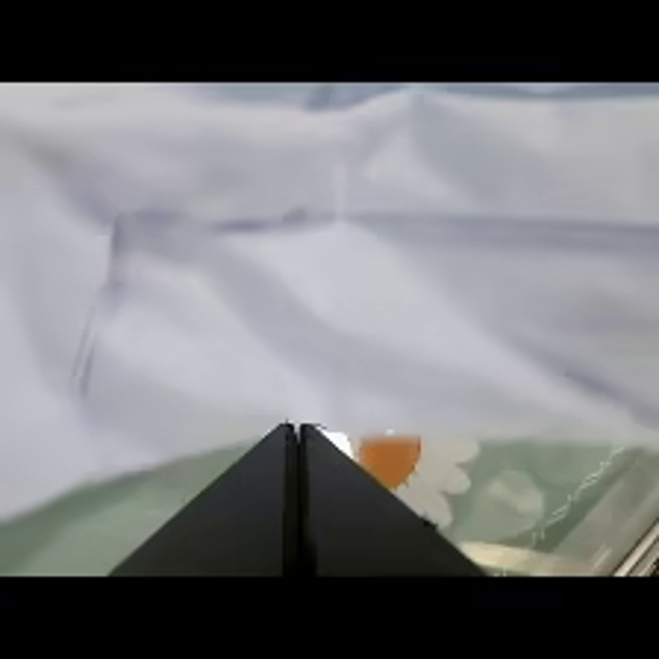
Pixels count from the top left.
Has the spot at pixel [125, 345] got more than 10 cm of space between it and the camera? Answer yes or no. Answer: yes
